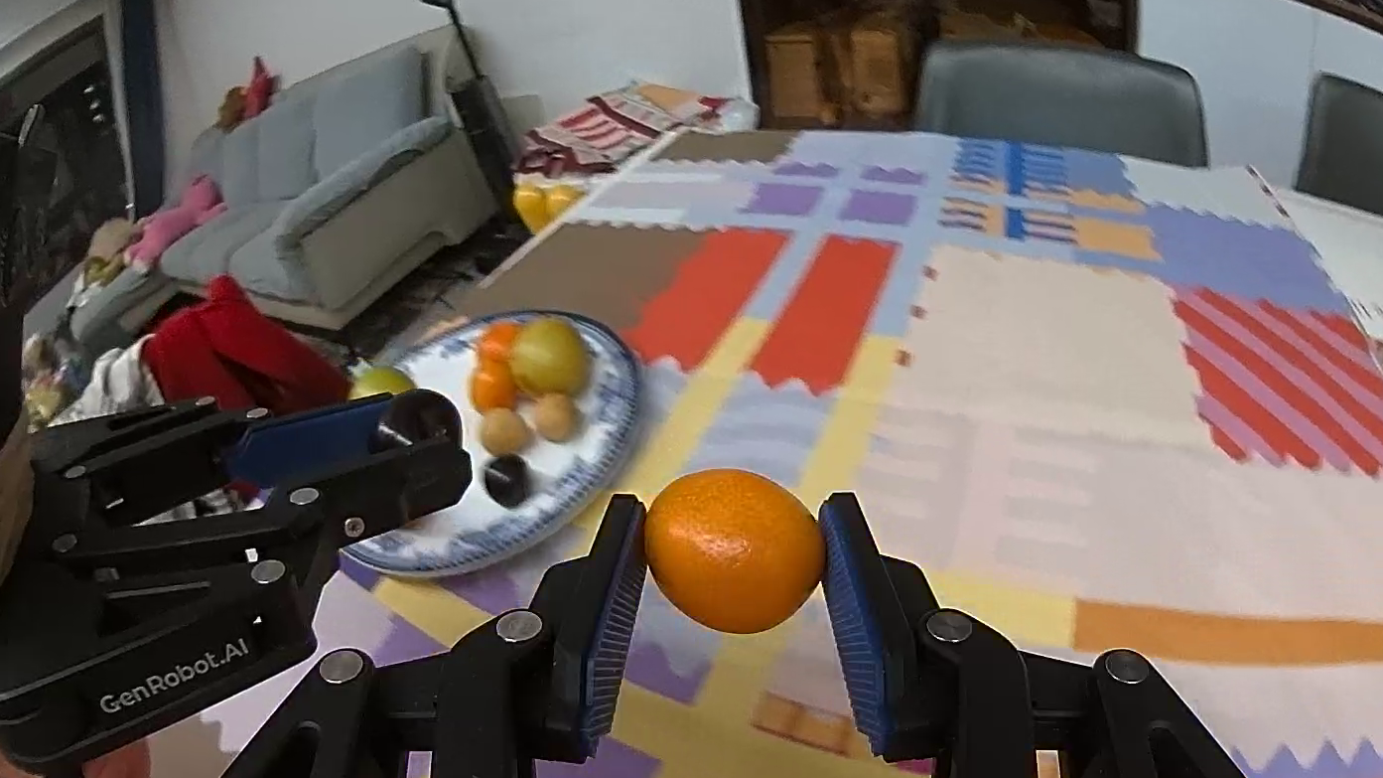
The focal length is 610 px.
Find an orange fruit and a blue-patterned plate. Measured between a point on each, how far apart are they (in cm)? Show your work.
Orange fruit: pixel (736, 556), depth: about 10.3 cm
Blue-patterned plate: pixel (472, 534), depth: about 27.6 cm
Difference in the image plane: about 14.2 cm
Depth difference = 27.6 - 10.3 = 17.3 cm
Total distance = sqrt(difference in the image plane^2 + depth difference^2) = sqrt(14.2^2 + 17.3^2) = 22.4 cm
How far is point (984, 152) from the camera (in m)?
0.587
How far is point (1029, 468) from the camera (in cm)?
27.2
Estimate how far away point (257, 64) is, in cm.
230.4
